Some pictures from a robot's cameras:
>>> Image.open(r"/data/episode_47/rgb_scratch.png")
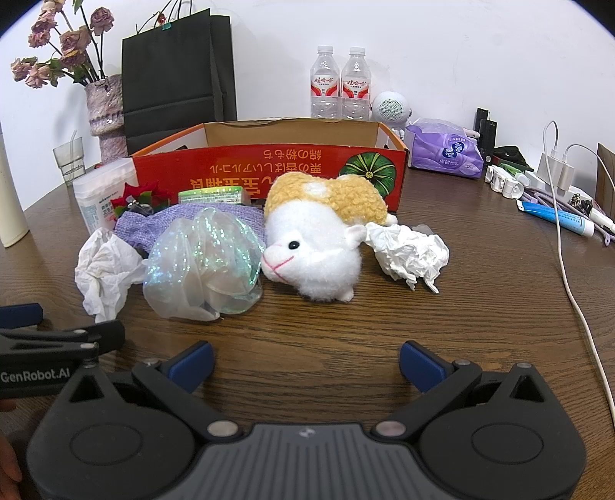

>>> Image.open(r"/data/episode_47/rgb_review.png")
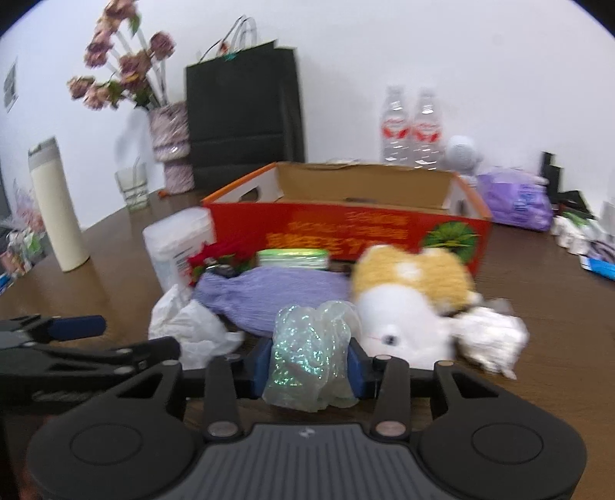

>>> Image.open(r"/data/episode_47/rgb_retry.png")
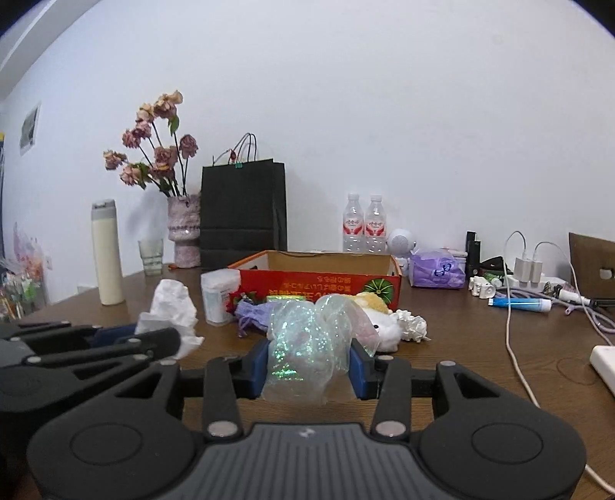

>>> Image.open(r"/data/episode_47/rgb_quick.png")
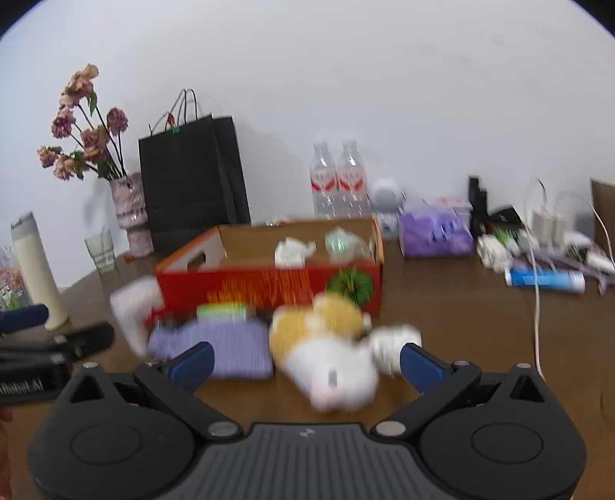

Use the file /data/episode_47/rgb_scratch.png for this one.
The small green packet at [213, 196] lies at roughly 25.1 centimetres from the camera.
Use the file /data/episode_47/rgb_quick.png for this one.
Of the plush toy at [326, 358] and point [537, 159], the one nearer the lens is the plush toy at [326, 358].
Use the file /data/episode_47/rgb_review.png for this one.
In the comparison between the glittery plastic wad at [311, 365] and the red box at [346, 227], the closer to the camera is the glittery plastic wad.
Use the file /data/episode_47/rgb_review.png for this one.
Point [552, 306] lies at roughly 22.2 centimetres from the camera.
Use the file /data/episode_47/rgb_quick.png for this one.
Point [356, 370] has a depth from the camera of 21.2 centimetres.
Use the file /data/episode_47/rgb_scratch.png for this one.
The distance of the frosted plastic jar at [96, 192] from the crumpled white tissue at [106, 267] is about 8.0 centimetres.
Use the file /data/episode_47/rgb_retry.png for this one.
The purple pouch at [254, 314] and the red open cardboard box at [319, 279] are 14.4 centimetres apart.
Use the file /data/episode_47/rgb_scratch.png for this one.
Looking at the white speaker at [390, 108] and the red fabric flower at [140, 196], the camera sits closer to the red fabric flower.
